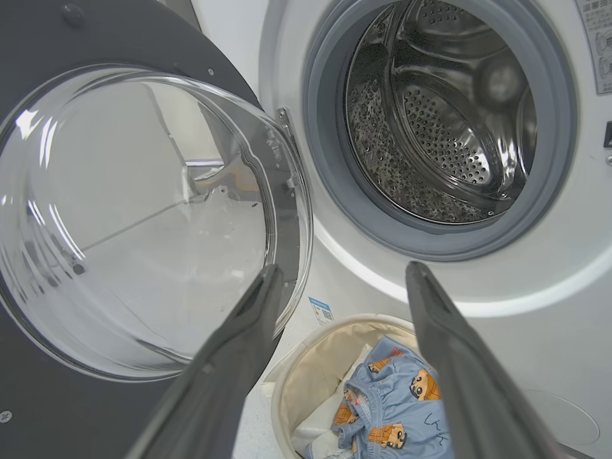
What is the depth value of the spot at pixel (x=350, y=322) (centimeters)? about 52.2 cm
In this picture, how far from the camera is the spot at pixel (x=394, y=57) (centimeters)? about 61.7 cm
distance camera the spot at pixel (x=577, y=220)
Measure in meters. about 0.267 m
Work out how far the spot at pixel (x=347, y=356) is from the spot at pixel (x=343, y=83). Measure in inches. about 17.4 in
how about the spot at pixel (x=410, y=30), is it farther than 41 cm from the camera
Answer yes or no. yes
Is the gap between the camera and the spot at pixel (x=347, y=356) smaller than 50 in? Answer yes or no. yes
